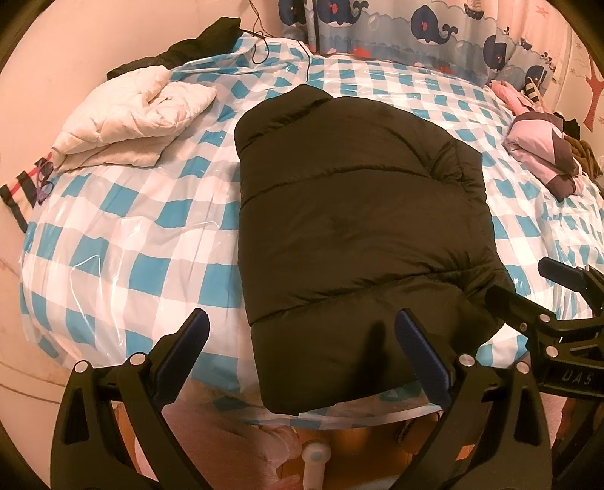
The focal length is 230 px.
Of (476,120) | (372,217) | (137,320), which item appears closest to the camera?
(372,217)

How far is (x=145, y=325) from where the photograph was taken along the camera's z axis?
0.777 feet

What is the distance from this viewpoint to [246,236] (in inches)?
7.62

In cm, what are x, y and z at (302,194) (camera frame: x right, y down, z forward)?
(0.2, -4.2, 18.8)

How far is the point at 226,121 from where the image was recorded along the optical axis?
50.2 centimetres

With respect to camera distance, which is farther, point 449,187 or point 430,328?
point 449,187

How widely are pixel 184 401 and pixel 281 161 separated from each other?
0.31 meters

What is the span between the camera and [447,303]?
0.455 feet

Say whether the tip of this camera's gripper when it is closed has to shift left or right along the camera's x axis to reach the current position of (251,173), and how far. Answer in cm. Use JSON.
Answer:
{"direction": "left", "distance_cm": 5.2}

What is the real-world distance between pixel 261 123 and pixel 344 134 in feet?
0.40

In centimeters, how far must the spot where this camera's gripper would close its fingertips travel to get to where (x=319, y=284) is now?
2.3

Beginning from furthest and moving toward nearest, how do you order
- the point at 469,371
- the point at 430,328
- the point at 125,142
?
the point at 125,142 → the point at 430,328 → the point at 469,371

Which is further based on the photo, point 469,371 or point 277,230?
point 277,230

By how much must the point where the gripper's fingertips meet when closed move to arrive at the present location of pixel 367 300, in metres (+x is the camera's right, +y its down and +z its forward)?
(0.042, -0.001, 0.006)

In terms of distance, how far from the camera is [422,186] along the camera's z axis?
185 millimetres

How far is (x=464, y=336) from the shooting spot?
0.13 m

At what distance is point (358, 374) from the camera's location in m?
0.12

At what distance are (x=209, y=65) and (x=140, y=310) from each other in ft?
2.18

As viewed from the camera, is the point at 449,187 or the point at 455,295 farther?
the point at 449,187

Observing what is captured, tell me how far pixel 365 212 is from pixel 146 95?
1.536ft

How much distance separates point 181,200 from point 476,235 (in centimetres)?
41.1

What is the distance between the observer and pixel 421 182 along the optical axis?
0.19 meters

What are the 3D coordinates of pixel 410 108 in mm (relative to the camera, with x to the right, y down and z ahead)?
(353, -440, 590)

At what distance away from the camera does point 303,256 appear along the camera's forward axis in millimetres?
159

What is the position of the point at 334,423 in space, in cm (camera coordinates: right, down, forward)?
(6.0, 32.0, 32.4)

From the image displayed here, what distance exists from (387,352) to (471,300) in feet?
0.35

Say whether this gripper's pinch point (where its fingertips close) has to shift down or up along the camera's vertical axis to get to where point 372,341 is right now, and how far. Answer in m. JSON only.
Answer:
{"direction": "down", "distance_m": 0.023}
